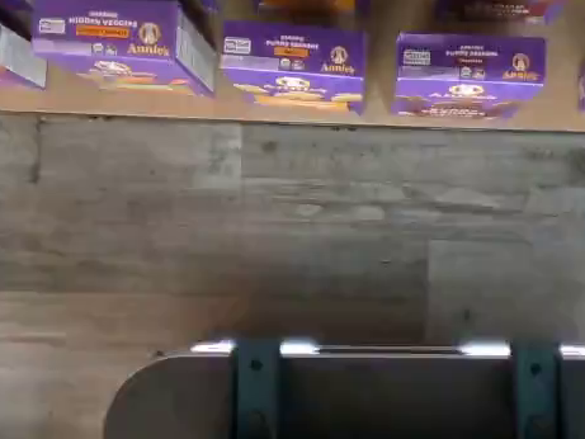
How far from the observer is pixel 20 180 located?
1.036 meters

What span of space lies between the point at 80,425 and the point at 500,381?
1.974 ft

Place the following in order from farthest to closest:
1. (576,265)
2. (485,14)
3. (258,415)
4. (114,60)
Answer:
(576,265), (485,14), (114,60), (258,415)

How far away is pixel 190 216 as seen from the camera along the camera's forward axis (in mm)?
1014

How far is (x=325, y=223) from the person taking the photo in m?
0.997

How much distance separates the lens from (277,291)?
100.2 centimetres

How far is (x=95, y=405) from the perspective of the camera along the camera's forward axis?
1020mm

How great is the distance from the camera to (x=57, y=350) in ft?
3.370

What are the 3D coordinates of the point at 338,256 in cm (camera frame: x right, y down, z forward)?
(6.0, 4.9, 99.5)

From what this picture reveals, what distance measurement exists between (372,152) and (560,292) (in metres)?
0.303

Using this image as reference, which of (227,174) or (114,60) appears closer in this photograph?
(114,60)

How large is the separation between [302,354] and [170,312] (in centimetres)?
38.2

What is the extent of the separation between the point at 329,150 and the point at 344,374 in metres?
0.402

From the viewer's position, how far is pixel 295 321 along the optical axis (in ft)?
3.276

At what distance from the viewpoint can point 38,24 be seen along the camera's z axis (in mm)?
752

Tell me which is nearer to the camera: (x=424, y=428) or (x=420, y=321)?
(x=424, y=428)

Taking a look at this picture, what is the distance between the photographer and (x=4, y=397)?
3.385 ft

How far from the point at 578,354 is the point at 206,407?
33.1 cm

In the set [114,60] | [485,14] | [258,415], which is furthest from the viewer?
[485,14]

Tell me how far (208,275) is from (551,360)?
0.507 metres

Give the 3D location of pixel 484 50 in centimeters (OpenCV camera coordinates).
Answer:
(18.0, -15.9, 71.6)

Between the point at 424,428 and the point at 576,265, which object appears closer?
the point at 424,428

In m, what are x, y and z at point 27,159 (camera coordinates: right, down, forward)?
(-0.346, -0.078, 1.035)
